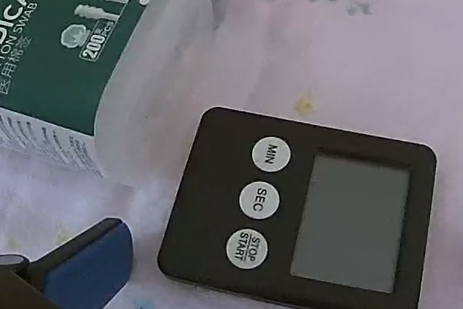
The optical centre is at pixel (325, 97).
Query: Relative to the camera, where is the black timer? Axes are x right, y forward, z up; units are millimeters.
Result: [-3, 146, -30]
